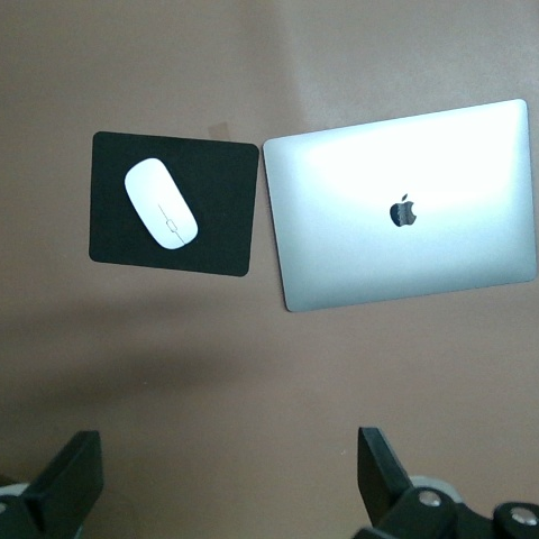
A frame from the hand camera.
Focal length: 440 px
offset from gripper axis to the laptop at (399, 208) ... right: 6.9 in, up: 4.3 in
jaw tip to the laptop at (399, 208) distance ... 16.5 in
